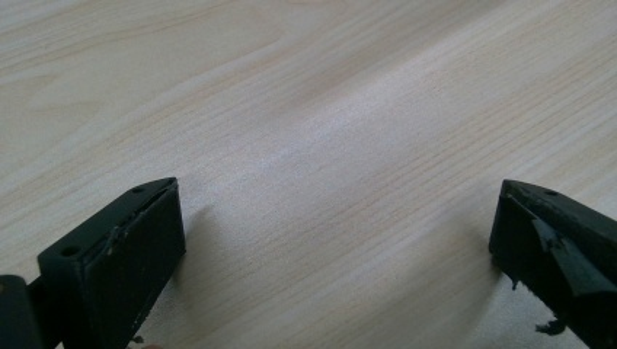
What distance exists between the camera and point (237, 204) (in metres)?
0.108

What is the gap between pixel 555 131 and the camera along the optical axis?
118mm

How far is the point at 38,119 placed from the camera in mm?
120

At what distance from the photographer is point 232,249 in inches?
4.04

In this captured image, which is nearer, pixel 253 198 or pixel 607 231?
pixel 607 231

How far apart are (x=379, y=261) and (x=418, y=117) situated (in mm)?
57

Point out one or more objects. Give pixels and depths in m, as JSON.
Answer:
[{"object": "table", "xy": [306, 109], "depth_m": 0.122}]

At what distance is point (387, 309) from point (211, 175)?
73 mm

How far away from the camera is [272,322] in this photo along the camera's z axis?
9.5cm

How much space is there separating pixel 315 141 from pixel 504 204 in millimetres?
63

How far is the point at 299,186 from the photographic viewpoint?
0.111 metres

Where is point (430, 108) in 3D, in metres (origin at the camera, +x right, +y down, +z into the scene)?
(0.048, -0.025, 0.122)

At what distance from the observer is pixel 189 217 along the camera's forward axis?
4.19 inches

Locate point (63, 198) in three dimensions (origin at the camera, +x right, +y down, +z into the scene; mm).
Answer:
(-85, 9, 109)

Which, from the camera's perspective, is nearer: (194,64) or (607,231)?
(607,231)

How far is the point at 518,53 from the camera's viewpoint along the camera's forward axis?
13.1 centimetres
